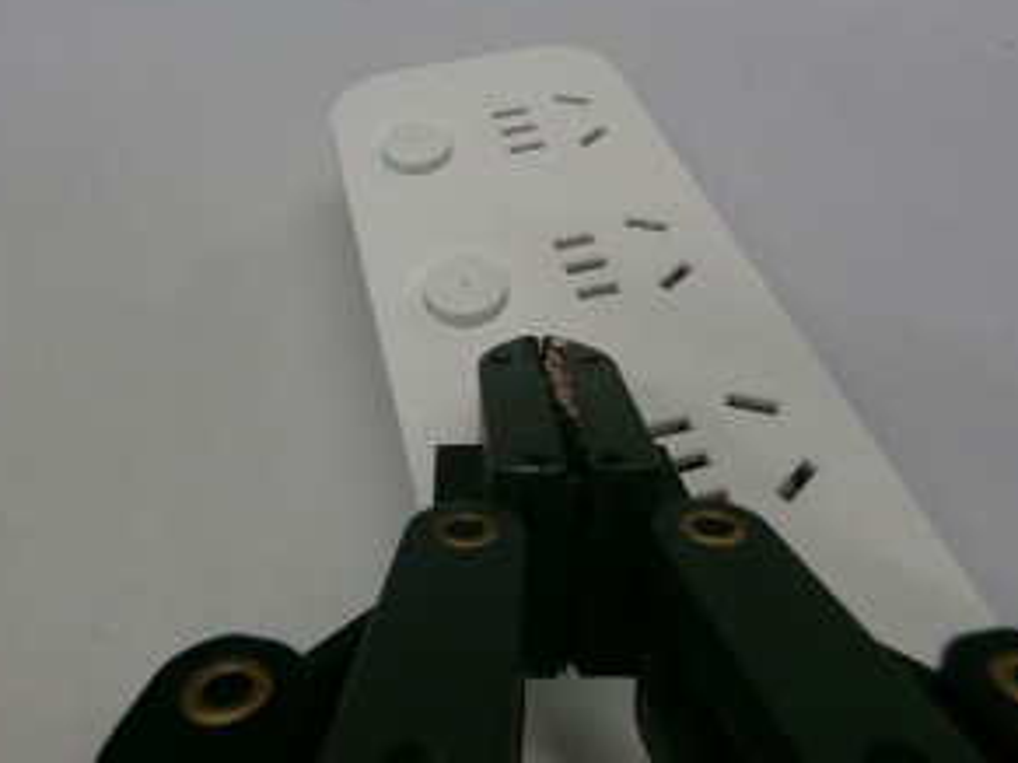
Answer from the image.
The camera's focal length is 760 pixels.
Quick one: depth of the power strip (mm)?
141
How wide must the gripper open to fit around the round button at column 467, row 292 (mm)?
14
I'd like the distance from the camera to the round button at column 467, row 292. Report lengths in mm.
129
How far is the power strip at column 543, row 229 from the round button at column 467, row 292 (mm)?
22
